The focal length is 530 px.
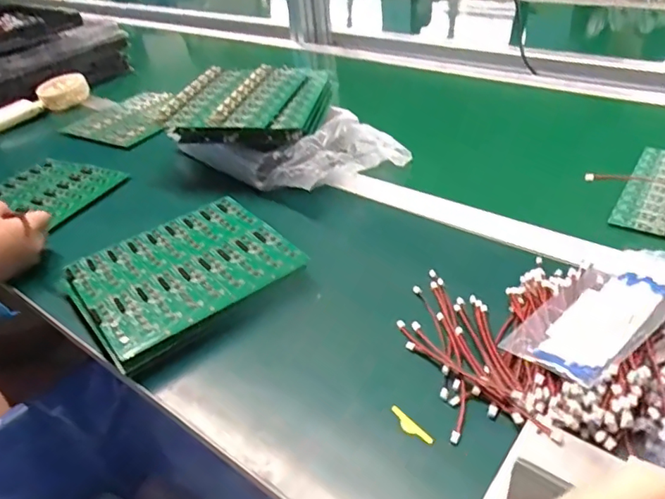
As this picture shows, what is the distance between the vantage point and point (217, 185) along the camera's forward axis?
774 mm

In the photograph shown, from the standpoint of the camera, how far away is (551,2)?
1.35 metres

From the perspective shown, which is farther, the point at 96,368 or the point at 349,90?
the point at 349,90

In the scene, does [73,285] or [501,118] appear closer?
[73,285]

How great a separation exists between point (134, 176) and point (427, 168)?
86.5 cm

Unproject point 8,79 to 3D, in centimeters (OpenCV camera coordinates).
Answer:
(-55.7, -29.2, 91.4)

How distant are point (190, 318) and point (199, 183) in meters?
0.34

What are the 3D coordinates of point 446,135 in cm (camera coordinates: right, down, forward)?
(29.5, -29.4, 137.4)

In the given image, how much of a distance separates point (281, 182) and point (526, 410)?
380 mm

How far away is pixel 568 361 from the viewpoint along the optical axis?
39.1 cm

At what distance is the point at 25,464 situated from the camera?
24.50 inches

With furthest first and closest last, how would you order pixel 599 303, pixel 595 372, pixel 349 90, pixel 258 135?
pixel 349 90 → pixel 258 135 → pixel 599 303 → pixel 595 372

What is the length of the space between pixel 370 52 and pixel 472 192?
460mm

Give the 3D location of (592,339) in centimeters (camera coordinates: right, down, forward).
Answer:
(19.7, 6.8, 40.3)

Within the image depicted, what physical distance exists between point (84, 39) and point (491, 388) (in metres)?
1.01

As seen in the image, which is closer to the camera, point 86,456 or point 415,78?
point 86,456

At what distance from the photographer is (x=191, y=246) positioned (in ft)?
1.83

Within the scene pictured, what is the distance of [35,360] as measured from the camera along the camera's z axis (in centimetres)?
76.6

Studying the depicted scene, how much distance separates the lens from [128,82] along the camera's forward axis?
1.16m

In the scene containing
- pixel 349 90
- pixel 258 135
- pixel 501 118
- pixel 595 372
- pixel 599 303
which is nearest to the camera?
pixel 595 372

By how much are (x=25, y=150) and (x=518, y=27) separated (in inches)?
48.18

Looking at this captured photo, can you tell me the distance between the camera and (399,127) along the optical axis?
1335mm

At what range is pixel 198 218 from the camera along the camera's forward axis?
1.956ft
